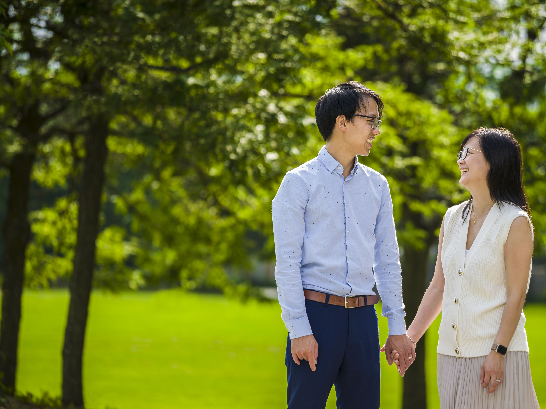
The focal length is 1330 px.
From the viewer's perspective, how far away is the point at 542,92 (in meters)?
17.2

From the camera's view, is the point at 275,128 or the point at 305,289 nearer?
the point at 305,289

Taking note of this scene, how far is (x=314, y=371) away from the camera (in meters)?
5.82

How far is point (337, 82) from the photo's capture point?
16.4 metres

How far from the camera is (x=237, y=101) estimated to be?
555 inches

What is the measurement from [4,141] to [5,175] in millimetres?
5197

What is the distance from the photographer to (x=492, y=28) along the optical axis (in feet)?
59.4

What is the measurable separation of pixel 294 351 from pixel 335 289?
1.23 feet

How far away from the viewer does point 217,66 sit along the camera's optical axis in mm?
13610

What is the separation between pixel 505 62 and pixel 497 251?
38.2 feet

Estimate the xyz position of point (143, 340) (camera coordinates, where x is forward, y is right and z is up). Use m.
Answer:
(60.59, -5.88, -6.17)

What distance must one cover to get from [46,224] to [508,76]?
8.78 metres

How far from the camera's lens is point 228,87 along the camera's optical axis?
14.0 metres

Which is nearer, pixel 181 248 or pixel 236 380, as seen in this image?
pixel 181 248

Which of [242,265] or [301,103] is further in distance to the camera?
[242,265]

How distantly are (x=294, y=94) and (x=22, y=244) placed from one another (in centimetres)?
434

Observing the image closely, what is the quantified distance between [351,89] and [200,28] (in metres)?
7.10

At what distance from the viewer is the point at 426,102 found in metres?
19.7

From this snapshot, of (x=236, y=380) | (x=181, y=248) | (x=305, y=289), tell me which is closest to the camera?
(x=305, y=289)

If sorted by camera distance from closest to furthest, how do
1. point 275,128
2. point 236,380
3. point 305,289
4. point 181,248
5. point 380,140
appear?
point 305,289 < point 275,128 < point 380,140 < point 181,248 < point 236,380

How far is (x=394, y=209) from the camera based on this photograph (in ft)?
77.8

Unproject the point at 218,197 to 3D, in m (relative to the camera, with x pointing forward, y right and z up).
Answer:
(22.70, -0.92, 0.12)

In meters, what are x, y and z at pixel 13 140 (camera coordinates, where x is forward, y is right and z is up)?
(17.88, -3.47, 0.85)
